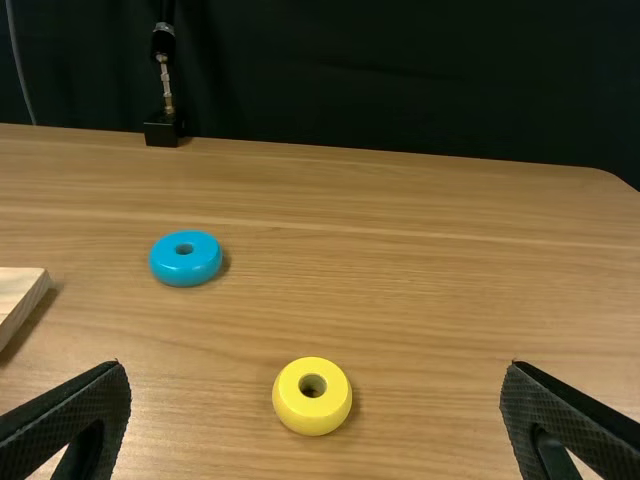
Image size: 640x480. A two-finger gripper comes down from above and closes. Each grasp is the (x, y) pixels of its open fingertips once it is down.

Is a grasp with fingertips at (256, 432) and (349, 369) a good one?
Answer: Yes

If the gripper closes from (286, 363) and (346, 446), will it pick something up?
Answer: Yes

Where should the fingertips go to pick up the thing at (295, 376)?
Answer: [[256, 396], [366, 410]]

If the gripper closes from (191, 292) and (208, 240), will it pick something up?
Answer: Yes

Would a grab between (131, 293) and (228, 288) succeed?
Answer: No

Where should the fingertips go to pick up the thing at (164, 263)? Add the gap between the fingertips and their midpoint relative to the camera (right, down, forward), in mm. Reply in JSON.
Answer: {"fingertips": [[138, 271], [233, 256]], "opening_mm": 82, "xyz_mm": [-113, 20, 347]}

